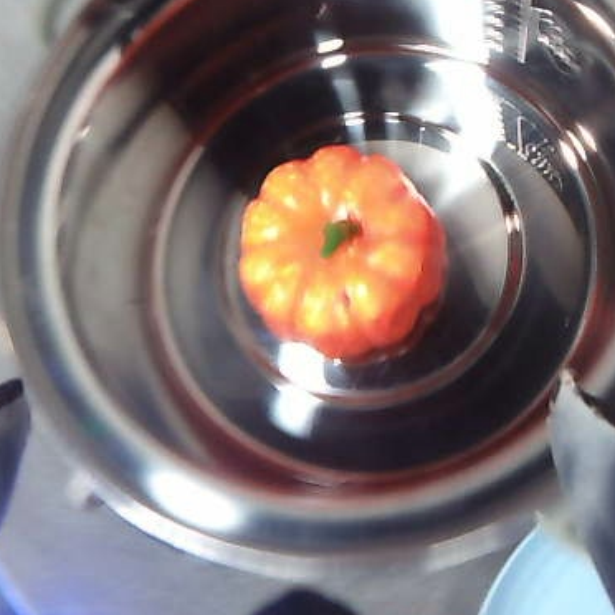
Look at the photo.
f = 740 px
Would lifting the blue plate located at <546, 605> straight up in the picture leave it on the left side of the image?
no
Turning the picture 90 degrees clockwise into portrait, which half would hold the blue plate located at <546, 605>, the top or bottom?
bottom
